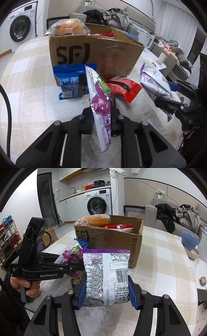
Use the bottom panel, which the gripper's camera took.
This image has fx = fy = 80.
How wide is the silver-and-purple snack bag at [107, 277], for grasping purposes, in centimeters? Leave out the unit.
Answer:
5.5
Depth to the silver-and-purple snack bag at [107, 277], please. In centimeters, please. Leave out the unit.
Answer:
10.4
